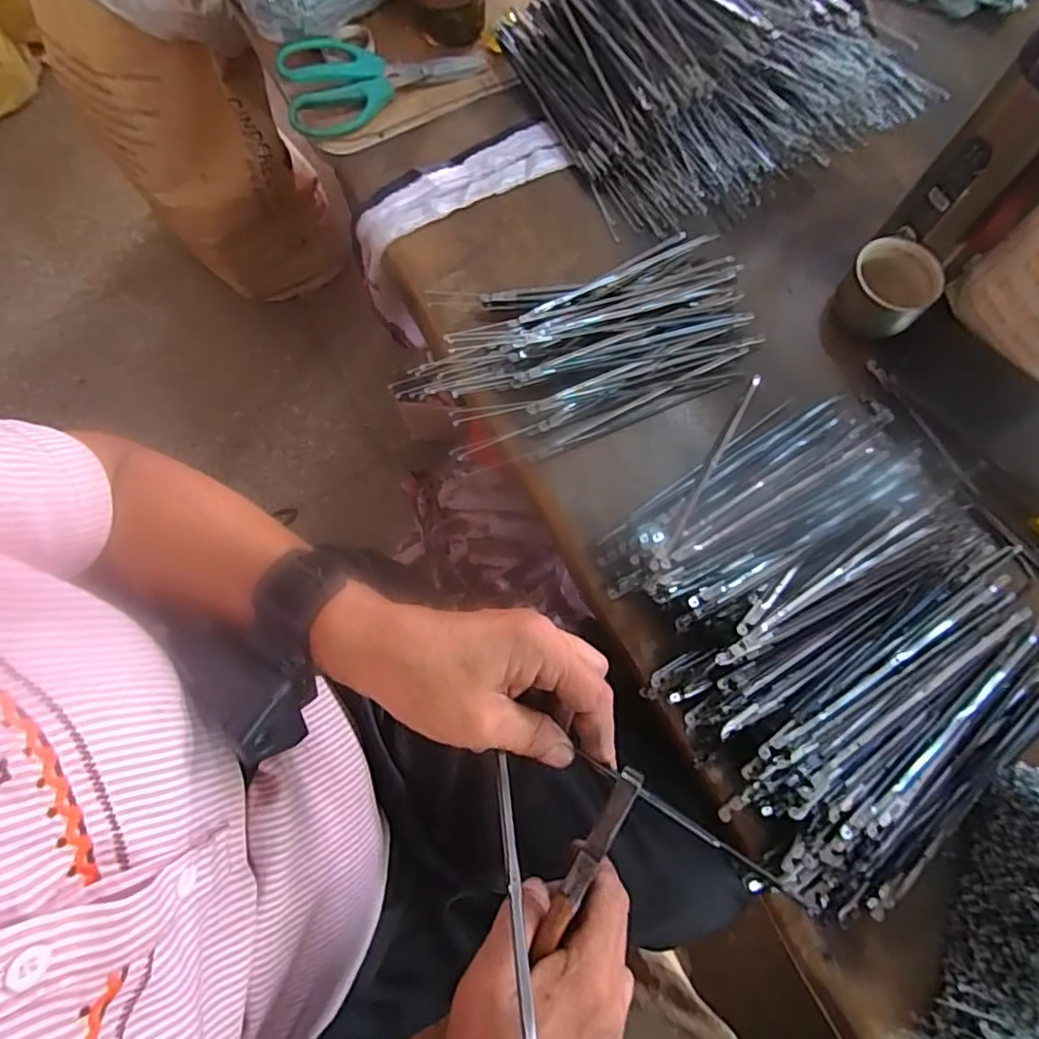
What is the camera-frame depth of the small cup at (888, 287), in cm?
46.4
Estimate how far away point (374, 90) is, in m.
0.544
